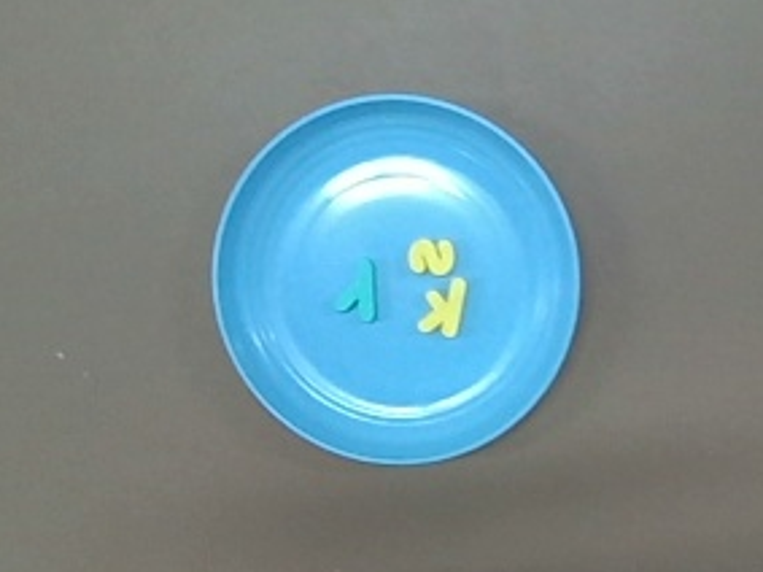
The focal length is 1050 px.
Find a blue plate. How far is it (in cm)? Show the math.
Pixel: (397, 257)
Edge pixels: (396, 95), (396, 462)
Size in the image = 462 − 95 = 367 px
Actual size ≈ 19.7 cm
Depth = focal length × actual size ÷ size in the image = 1050 × 19.7 ÷ 367 = 56.4 cm
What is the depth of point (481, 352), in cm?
58.5
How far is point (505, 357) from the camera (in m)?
0.584
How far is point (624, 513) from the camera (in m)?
0.611
